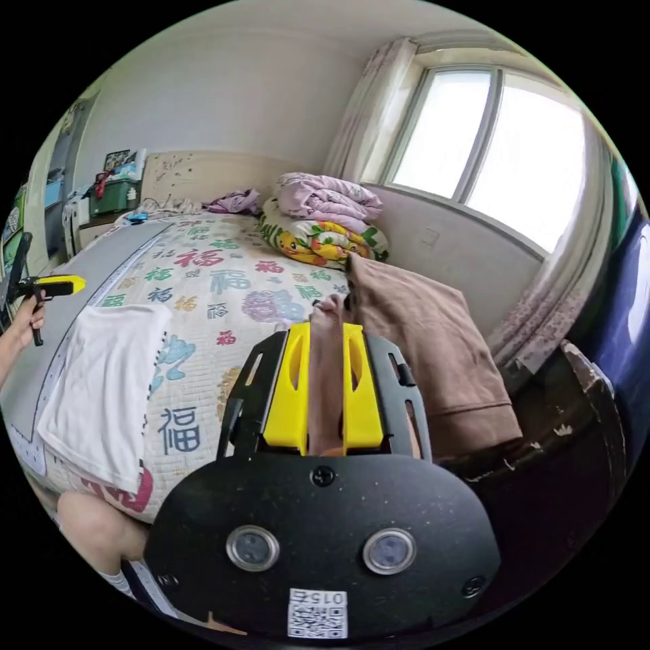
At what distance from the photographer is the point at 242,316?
571mm

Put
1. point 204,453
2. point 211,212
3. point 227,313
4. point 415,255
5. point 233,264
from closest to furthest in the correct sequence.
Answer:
point 204,453 < point 227,313 < point 233,264 < point 415,255 < point 211,212

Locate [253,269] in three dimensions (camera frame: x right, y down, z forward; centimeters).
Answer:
(-32.8, -28.0, 83.7)

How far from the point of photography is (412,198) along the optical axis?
1084 mm

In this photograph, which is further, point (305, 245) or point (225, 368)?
point (305, 245)

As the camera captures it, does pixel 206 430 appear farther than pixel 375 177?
No

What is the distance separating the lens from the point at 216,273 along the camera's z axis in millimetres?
718

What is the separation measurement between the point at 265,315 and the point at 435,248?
3.571 feet

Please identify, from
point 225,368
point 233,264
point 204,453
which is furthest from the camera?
point 233,264

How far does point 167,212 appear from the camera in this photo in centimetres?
126.5

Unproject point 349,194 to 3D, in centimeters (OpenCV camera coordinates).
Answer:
(15.7, -82.5, 100.5)

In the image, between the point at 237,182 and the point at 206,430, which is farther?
the point at 237,182

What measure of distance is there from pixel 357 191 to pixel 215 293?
102.1cm

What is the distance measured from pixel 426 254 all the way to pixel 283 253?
90.5cm

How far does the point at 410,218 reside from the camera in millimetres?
1130

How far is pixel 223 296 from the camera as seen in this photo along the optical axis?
618mm

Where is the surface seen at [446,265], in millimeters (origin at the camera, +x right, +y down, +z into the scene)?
(739, -380, 978)

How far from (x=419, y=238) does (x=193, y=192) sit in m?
2.39

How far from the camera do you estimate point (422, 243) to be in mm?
1096

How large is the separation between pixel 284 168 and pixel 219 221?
1.23m

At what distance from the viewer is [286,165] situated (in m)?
1.85

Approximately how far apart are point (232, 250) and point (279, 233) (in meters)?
0.29

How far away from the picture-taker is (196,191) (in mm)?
1575
